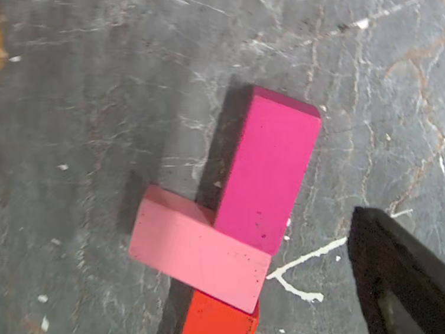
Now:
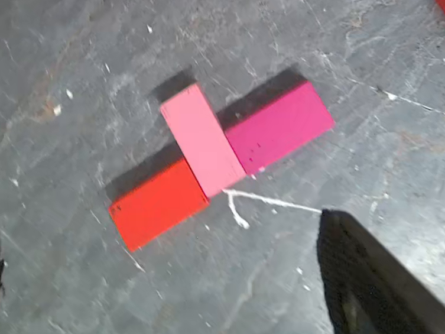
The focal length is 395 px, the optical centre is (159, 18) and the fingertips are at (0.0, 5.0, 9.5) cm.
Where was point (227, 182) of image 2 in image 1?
[260, 277]
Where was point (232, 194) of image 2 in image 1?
[279, 273]
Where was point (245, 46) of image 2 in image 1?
[167, 103]
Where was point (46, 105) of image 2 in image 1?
[31, 327]
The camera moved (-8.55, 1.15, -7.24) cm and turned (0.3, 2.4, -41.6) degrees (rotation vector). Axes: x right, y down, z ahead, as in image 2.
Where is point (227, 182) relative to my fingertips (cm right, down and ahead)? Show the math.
Match in image 1: (260, 277)
Lens distortion: small
Corrected for the turn = (260, 277) rotated by (-0.3, -2.4, 41.6) degrees = (46, 276)
Disparity in x = 46 - 227 = -181 px
Pixels from centre = 46 - 159 = -113 px
Depth = (focal length * move right - pixels from centre * move ahead) / disparity = (395 * (-8.55) - (-113) * (-7.24)) / (-181) = (-3377.25 - 818.12) / (-181) = -4195.37 / (-181) = 23.2 cm
Right of the camera: about 4.0 cm
Down from the camera: about 9.0 cm
Offset = (right, down, depth) - fingertips = (4.0, 9.0, 23.2) - (0.0, 5.0, 9.5) = (4.0, 4.0, 13.7) cm
Between the fingers? no
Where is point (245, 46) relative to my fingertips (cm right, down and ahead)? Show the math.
Match in image 1: (167, 103)
Lens distortion: small
Corrected for the turn = (167, 103) rotated by (-0.3, -2.4, 41.6) degrees = (92, 83)
Disparity in x = 92 - 245 = -153 px
Pixels from centre = 92 - 159 = -67 px
Depth = (focal length * move right - pixels from centre * move ahead) / disparity = (395 * (-8.55) - (-67) * (-7.24)) / (-153) = (-3377.25 - 485.08) / (-153) = -3862.33 / (-153) = 25.2 cm
Right of the camera = (x - centre x) * depth / focal length = (245 - 159) * 25.2 / 395 = 5.5 cm
Down from the camera = (y - centre y) * depth / focal length = (46 - 18) * 25.2 / 395 = 1.8 cm
Offset = (right, down, depth) - fingertips = (5.5, 1.8, 25.2) - (0.0, 5.0, 9.5) = (5.5, -3.2, 15.7) cm
Between the fingers? no
